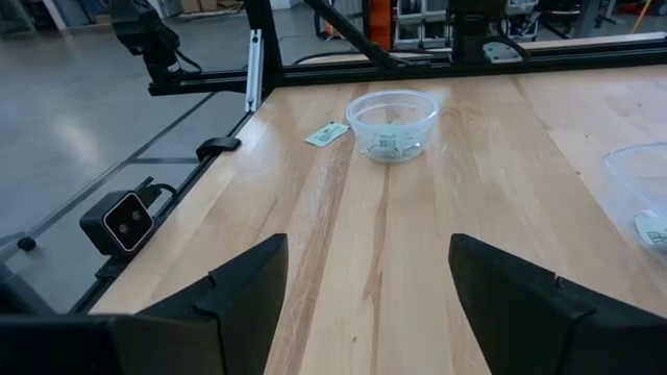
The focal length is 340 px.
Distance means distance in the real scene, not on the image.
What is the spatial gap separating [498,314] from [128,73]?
185.34 inches

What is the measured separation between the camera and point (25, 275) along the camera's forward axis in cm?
142.3

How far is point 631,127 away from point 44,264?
1.99m

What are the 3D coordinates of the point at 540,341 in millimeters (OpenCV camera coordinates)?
(41, 30, 66)

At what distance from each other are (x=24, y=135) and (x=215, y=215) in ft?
11.18

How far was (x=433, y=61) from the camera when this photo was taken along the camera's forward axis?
0.60 meters

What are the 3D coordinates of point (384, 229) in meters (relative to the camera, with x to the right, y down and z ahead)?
(0.044, 0.036, 0.302)

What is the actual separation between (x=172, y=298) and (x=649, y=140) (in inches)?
19.10

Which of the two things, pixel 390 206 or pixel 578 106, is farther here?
pixel 578 106

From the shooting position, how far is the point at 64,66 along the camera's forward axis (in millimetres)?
4237

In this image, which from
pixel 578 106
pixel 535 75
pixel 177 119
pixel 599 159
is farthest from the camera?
pixel 177 119

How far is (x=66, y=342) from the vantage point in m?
0.04

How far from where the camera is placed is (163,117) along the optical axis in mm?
2717

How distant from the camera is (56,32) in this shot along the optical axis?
4717 millimetres

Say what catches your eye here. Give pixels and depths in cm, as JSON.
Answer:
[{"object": "lone sachet", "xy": [325, 134], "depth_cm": 46.2}]

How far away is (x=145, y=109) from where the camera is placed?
2.89 meters

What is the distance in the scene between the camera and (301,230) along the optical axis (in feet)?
1.03

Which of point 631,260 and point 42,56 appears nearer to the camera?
point 631,260
